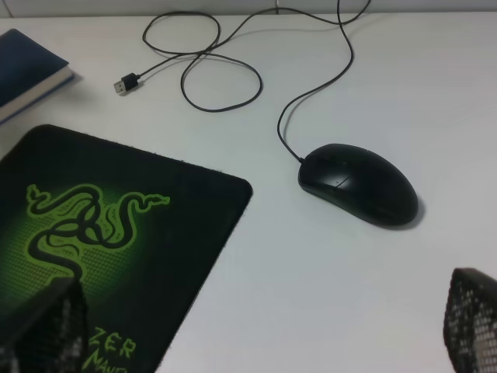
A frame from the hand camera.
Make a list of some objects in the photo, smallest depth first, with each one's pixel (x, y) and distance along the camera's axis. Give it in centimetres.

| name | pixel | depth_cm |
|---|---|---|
| black computer mouse | [359, 181] | 41.4 |
| black green mouse pad | [142, 232] | 44.0 |
| dark blue book | [29, 72] | 58.9 |

